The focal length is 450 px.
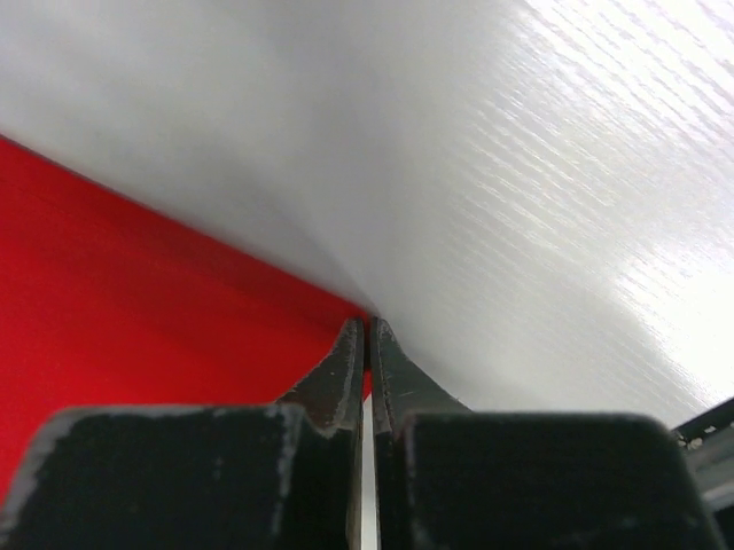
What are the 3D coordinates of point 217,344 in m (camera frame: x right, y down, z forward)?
(-0.055, 0.026, 0.160)

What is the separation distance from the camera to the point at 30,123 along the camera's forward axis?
0.453ft

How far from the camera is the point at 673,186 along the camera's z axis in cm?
11.9

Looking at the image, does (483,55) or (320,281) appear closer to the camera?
(483,55)

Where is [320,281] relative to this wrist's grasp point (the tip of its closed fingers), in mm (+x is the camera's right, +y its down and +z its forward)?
(-16, -14, 1)

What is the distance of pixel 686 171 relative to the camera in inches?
4.59

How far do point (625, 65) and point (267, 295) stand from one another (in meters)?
0.118

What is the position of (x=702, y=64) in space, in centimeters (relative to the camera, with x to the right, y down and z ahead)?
(7.7, -4.8, 10.5)

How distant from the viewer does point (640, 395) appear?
157 mm

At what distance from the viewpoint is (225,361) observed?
0.163 metres

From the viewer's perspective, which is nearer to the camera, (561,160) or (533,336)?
(561,160)

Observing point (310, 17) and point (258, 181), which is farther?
point (258, 181)

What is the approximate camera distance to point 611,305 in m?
0.140

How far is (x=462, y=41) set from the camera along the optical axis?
11.0 cm

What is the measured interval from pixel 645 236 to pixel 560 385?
61 mm

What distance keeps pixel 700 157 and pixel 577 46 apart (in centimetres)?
4.4

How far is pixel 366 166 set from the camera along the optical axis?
0.128 m

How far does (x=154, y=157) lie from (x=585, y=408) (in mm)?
169

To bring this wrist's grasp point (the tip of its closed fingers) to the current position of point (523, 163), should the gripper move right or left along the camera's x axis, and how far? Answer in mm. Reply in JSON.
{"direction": "right", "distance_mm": 42}

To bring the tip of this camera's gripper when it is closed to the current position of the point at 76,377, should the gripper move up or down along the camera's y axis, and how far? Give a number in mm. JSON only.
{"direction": "down", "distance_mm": 25}

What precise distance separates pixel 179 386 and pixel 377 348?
99 millimetres

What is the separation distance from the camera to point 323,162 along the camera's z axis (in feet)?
0.426

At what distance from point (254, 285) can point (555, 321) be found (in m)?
0.099

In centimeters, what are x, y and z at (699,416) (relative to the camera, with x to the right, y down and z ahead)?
(12.0, 5.3, 16.2)

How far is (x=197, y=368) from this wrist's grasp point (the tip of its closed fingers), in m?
0.068
